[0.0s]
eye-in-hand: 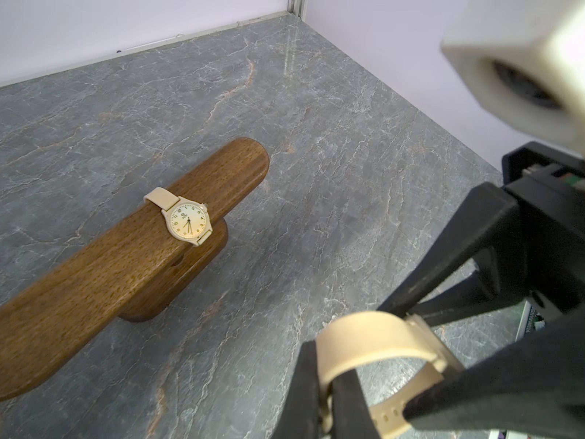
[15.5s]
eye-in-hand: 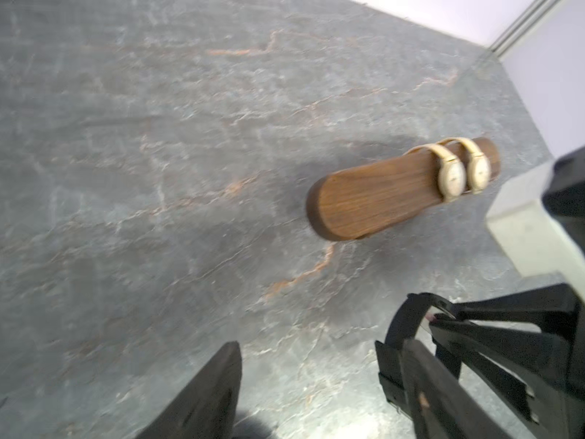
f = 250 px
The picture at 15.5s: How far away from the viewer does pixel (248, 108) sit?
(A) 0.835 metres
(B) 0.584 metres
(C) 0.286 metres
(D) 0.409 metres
C
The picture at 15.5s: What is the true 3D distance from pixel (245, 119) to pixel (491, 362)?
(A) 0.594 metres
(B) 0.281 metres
B
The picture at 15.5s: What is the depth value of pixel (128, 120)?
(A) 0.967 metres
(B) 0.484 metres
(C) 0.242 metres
C
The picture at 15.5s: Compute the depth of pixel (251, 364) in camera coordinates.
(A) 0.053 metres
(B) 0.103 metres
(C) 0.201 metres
C
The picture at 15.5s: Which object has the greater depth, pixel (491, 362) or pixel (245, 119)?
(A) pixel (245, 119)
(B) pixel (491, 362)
A
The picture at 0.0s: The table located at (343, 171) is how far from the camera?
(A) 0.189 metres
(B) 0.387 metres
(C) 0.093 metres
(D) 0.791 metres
B
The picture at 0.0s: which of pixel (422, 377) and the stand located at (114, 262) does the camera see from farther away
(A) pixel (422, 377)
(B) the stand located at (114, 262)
B
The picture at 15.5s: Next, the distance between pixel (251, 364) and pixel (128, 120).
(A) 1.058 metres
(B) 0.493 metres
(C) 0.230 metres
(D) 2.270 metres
C
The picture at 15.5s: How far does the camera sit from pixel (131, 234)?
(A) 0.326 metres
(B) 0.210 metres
B
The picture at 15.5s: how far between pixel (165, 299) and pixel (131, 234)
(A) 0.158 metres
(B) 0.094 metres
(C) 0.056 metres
C
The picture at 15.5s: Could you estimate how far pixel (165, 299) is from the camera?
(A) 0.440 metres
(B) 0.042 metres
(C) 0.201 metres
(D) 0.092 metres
C
